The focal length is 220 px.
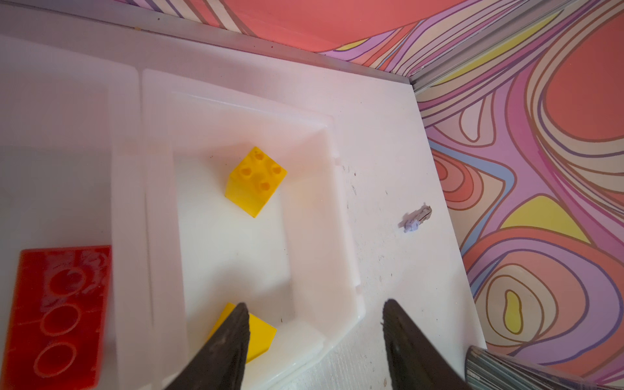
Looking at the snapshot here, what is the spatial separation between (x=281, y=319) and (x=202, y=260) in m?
0.09

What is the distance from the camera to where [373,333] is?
0.26 meters

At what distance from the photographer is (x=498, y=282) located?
477 mm

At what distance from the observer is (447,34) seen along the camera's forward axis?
0.39 metres

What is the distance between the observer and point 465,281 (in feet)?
1.47

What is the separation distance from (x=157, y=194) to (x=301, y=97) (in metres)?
0.21

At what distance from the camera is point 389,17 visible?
1.002 feet

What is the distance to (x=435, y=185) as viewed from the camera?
0.45m

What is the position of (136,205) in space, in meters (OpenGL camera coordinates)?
(-0.072, -0.005, -0.089)

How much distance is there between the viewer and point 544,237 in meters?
0.41

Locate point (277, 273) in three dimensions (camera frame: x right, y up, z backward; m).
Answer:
(-0.032, -0.068, -0.196)

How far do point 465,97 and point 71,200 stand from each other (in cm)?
60.3

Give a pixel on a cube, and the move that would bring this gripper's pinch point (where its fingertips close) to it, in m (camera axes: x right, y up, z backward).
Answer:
(255, 180), offset (-0.044, 0.058, -0.069)

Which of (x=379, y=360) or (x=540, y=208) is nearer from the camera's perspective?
(x=379, y=360)

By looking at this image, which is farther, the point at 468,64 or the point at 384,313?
the point at 468,64

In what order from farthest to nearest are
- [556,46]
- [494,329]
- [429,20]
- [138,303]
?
[494,329] → [556,46] → [429,20] → [138,303]

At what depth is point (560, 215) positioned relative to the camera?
0.39 m

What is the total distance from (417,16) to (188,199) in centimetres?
38.2

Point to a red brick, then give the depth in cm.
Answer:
[57,313], 10.4 cm
